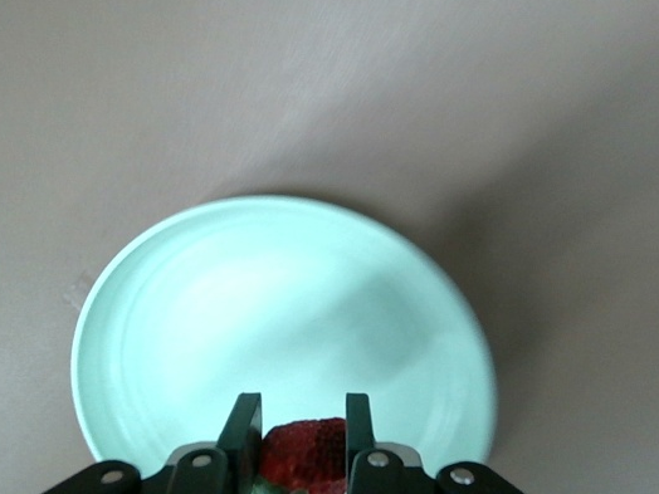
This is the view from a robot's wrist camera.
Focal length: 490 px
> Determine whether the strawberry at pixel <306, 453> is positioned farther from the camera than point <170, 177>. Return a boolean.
False
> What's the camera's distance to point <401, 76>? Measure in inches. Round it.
8 in.
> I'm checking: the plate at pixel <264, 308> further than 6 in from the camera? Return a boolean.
True
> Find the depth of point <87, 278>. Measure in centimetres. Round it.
25 cm.
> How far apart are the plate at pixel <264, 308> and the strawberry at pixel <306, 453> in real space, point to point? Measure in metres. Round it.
0.09 m.
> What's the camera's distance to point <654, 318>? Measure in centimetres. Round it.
22 cm.
